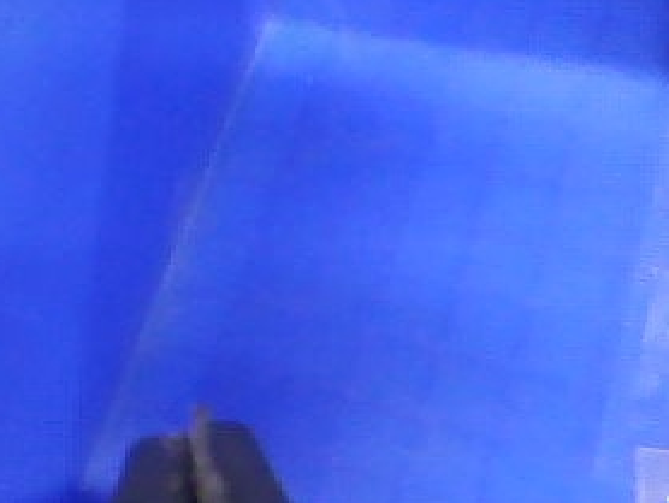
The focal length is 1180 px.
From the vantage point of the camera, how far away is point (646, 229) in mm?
367

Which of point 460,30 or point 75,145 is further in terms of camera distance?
point 460,30

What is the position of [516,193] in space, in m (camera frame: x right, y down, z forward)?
(0.055, -0.018, 0.378)

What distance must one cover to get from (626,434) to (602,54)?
0.125 m

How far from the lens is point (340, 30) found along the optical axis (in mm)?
415

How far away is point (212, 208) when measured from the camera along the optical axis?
1.282ft

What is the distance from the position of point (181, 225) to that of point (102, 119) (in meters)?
0.070

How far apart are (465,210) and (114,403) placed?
124 mm

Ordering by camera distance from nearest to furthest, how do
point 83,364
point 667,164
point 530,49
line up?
point 83,364 < point 667,164 < point 530,49

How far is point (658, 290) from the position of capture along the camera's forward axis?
0.358 m

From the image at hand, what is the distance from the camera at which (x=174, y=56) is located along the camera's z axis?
1.182 feet

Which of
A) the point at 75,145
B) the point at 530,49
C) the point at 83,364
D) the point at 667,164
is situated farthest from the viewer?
the point at 530,49

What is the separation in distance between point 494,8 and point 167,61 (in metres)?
0.119

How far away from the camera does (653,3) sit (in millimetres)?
398

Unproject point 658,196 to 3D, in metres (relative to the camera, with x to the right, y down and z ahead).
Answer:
(0.095, -0.017, 0.371)

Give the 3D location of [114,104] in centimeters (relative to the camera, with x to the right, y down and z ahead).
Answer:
(-6.2, -4.1, 32.9)

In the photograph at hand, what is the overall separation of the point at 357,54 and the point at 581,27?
73 millimetres

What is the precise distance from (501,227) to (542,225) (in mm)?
12

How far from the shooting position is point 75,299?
1.082 feet

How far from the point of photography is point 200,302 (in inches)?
14.82

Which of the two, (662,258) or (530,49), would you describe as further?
(530,49)

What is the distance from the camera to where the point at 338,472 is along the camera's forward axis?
34.7 centimetres
